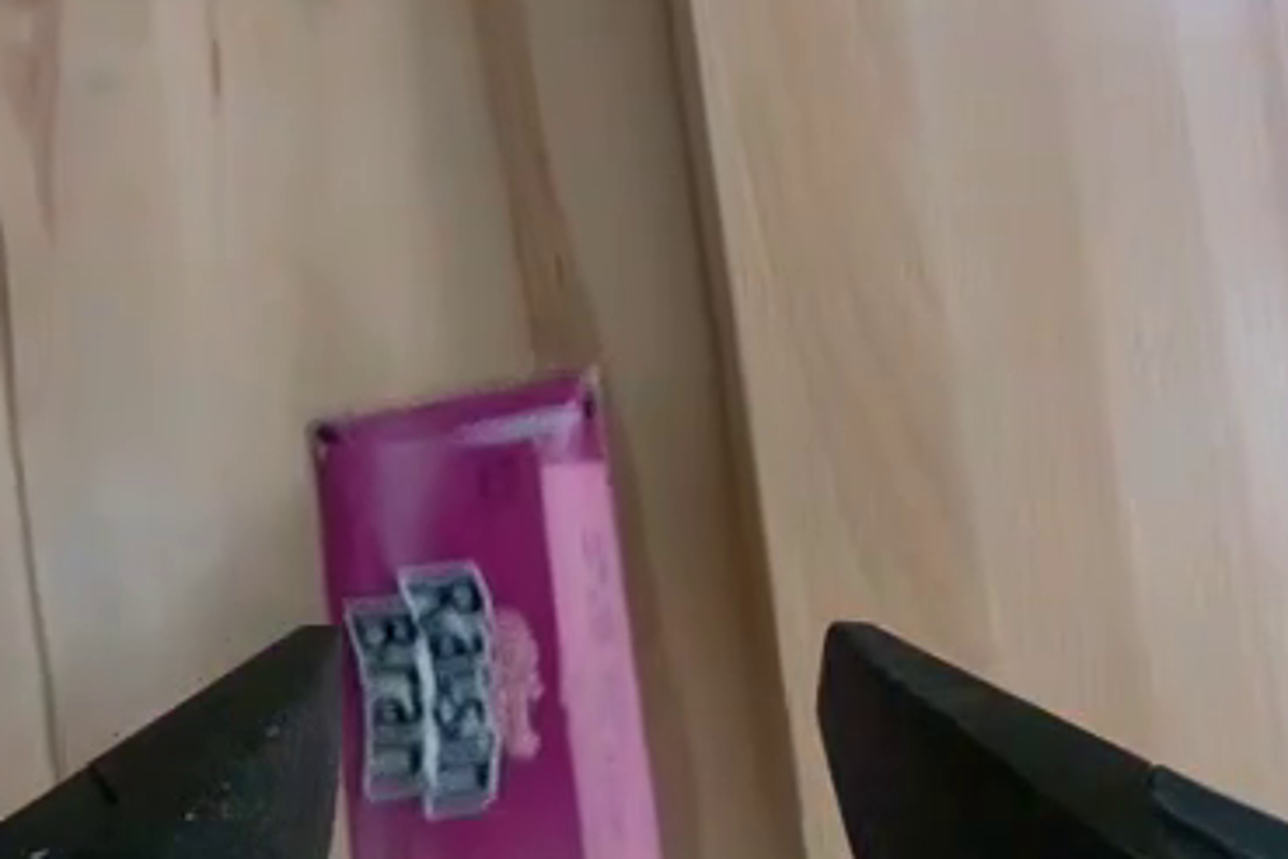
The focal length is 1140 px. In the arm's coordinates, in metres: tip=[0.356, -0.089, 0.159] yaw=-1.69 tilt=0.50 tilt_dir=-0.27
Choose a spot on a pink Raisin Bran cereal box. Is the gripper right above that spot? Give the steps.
Pink Raisin Bran cereal box: pixel (476, 574)
Spot straight below the gripper: (562, 678)
Gap right in the image ≈ -0.012 m
Gap up in the image ≈ 0.013 m
Image right, in the arm's axes = (cos(yaw), sin(yaw)) = (cos(-1.69), sin(-1.69)) = (-0.119, -0.993)
Image up, in the arm's axes = (-sin(yaw), cos(yaw)) = (0.993, -0.119)
Move = gap right × image right + gap up × image up = -0.012 × (-0.119, -0.993) + 0.013 × (0.993, -0.119) = (0.014, 0.010) m
Target = tip + move = (0.356, -0.089) + (0.014, 0.010) = (0.370, -0.079) m
Distance to move = √(0.014² + 0.010²) = 0.017 m
Lined up (within 0.02 m)? 0.017 < 0.02, so yes
